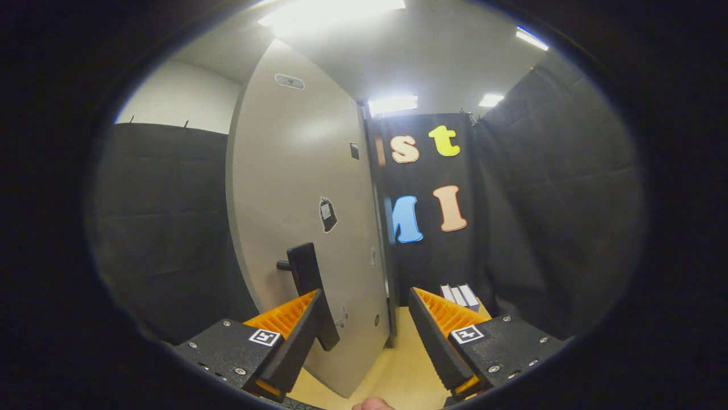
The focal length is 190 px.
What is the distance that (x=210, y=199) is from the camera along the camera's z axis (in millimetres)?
873

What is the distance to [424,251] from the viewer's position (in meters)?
0.985

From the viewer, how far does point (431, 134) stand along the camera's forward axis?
1.059 m

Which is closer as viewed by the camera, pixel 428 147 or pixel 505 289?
pixel 505 289

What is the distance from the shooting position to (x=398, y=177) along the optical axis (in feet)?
3.427

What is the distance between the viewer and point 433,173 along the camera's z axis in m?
1.026

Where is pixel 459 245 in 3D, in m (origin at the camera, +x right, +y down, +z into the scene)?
(0.516, 0.213, 0.958)

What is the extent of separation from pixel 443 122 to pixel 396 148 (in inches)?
16.94

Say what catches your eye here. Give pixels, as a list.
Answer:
- tall beige cabinet door (295, 187)
- dark bar handle (310, 284)
- person (372, 405)
- small dark sticker (327, 214)

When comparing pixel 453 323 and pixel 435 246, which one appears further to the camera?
pixel 435 246

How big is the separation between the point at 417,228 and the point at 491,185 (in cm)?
52.9

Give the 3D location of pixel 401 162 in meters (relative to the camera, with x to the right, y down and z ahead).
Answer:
(0.194, -0.342, 1.054)

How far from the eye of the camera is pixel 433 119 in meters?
1.073

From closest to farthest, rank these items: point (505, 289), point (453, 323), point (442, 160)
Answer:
point (453, 323)
point (505, 289)
point (442, 160)

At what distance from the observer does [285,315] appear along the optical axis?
99mm

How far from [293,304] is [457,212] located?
1036mm

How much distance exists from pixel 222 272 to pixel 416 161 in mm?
1444

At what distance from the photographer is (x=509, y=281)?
710 mm
